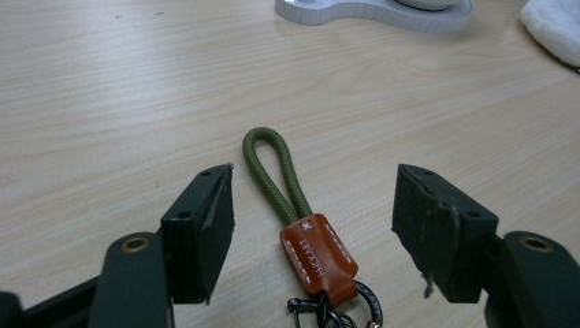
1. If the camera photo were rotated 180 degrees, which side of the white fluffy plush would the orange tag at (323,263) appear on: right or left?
Right
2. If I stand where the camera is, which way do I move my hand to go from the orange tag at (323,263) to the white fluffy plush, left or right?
Right
